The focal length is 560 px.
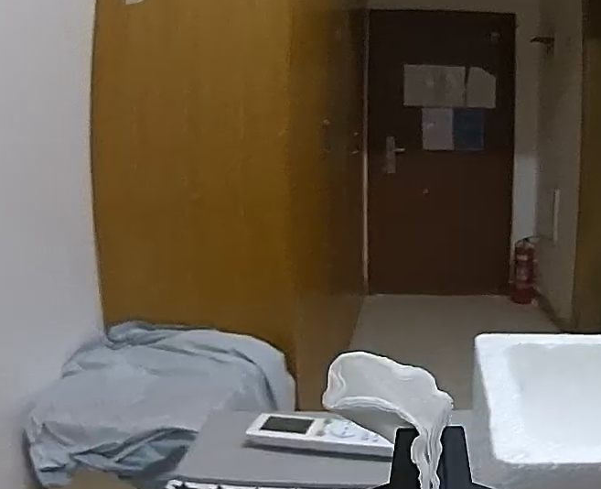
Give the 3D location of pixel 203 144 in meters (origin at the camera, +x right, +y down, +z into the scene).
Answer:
(-0.268, -0.269, 1.498)

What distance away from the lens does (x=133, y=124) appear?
1526 millimetres

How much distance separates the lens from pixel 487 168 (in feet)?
12.491

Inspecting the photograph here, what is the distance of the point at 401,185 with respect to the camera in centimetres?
393.6

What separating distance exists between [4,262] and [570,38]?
3001mm

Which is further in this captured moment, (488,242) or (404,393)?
(488,242)

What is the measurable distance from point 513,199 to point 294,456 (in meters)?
3.651

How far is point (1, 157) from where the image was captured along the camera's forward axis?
1.152 m

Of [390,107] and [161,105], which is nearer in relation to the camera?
[161,105]

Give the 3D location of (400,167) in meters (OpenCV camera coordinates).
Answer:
(0.691, -0.549, 3.919)

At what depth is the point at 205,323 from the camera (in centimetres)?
158.1

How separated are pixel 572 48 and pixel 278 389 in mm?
2573

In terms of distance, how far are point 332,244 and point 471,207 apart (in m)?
1.855

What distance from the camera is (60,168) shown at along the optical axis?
4.625 feet

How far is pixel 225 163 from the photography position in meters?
1.496

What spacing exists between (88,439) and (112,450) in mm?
70

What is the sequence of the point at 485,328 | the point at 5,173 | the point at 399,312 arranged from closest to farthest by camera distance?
the point at 5,173, the point at 485,328, the point at 399,312

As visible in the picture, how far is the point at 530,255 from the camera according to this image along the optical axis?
3672 mm

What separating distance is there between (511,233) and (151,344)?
304.2cm

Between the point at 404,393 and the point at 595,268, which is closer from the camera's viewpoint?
the point at 404,393

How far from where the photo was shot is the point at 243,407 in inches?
49.98

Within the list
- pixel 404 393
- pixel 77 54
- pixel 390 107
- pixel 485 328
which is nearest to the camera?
pixel 404 393

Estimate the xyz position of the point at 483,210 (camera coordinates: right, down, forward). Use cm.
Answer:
(128.9, -25.5, 385.4)
